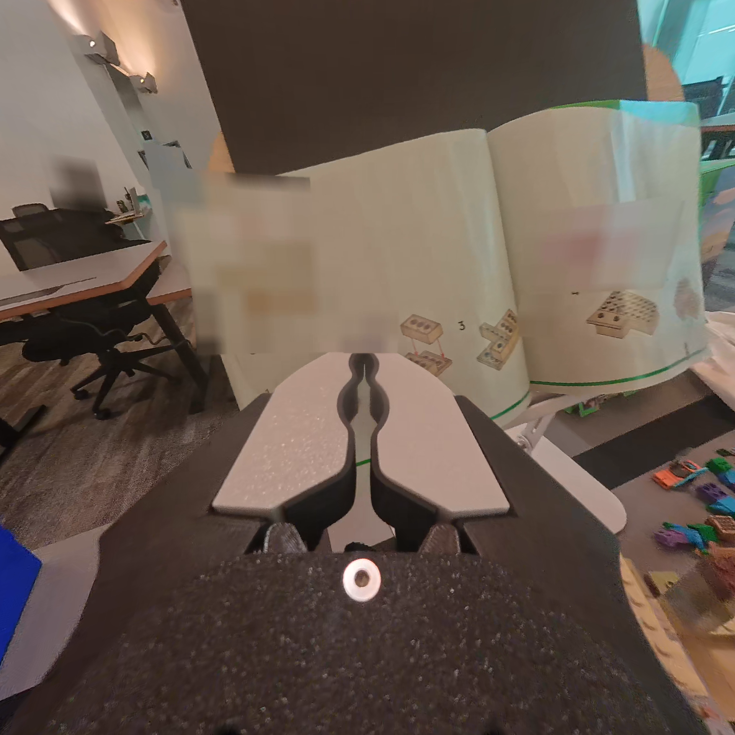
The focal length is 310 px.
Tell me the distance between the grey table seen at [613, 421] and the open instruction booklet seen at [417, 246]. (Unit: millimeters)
393 millimeters.
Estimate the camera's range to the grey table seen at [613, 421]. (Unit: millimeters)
403 millimeters.
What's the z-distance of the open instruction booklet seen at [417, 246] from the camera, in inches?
7.1 inches.
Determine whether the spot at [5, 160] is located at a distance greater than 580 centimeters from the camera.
Nope.
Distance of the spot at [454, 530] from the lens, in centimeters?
6.0 centimeters.
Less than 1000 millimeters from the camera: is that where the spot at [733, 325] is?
Yep.
